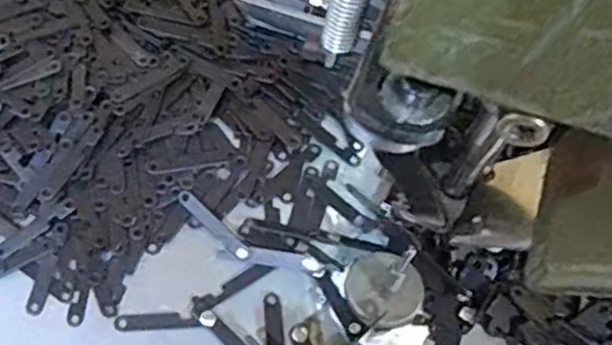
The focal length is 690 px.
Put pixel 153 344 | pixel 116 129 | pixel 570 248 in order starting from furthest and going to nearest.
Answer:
pixel 116 129, pixel 153 344, pixel 570 248

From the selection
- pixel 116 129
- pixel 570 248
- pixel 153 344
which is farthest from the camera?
pixel 116 129

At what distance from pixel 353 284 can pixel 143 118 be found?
15.2 cm

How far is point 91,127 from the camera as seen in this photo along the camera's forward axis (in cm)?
38.5

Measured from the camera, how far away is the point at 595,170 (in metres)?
0.23

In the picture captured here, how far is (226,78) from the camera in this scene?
0.41 meters

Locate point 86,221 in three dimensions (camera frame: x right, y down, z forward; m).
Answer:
(-0.120, 0.027, 0.363)

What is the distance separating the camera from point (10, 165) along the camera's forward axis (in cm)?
37.3

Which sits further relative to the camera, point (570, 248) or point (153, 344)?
point (153, 344)

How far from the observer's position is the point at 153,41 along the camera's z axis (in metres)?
0.42

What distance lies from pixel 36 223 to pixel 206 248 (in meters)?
0.09

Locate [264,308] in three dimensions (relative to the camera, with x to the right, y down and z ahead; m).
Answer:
(-0.023, 0.072, 0.360)

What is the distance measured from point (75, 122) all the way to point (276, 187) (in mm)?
121

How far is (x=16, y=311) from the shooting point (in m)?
0.34

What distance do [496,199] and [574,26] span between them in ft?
0.45

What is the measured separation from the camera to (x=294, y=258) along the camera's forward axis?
0.37 meters

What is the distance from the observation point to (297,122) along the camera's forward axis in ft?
1.35

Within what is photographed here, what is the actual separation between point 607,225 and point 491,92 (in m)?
0.08

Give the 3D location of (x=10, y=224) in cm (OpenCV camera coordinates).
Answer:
(-16.3, 2.9, 36.2)

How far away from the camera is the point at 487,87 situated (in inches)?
5.99

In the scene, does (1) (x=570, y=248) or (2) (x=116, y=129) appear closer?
(1) (x=570, y=248)
